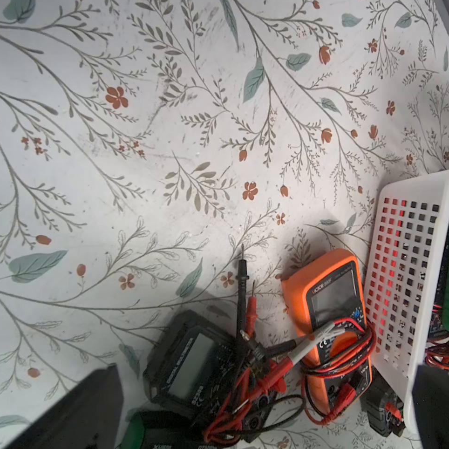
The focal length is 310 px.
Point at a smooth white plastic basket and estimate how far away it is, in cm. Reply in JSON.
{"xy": [413, 206], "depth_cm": 32.3}
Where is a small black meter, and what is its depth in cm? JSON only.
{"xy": [193, 355], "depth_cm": 24.9}
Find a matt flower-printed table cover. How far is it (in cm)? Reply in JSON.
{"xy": [103, 107], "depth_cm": 21.7}
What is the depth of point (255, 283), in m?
0.307
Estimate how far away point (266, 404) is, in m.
0.284
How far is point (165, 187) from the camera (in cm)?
24.7
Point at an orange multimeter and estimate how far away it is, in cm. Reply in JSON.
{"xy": [323, 291], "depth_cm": 30.1}
